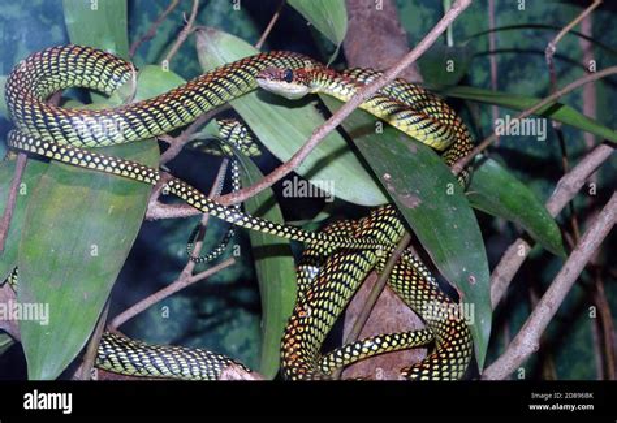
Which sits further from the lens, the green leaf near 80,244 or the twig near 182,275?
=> twig
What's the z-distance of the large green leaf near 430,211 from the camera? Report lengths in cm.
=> 55.7
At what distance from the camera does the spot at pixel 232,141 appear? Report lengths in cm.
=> 60.5
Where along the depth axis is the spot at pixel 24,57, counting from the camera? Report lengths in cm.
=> 56.5
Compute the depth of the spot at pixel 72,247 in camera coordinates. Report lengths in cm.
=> 50.8
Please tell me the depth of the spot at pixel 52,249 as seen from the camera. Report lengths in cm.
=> 50.7
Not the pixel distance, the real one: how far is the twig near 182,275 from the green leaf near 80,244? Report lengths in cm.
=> 9.0
